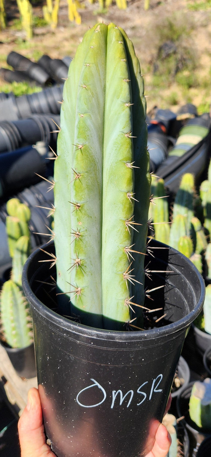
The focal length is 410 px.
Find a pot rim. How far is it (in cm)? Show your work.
Location: (105, 332)
Edge pixels: (27, 299), (197, 314)
Size in the image = √((197 - 27)² + (314 - 299)²) = 171 px
Actual size ≈ 15.3 cm
Distance = focal length · actual size / size in the image = 410 · 15.3 / 171 = 36.7 cm
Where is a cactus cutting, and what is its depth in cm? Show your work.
Location: (102, 181)
Edge pixels: (102, 327), (104, 26)
Size in the image = √((104 - 102)² + (327 - 26)²) = 301 px
Actual size ≈ 28.8 cm
Distance = focal length · actual size / size in the image = 410 · 28.8 / 301 = 39.2 cm
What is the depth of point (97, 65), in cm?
37.6
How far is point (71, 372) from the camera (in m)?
0.392
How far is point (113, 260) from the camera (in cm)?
39.2
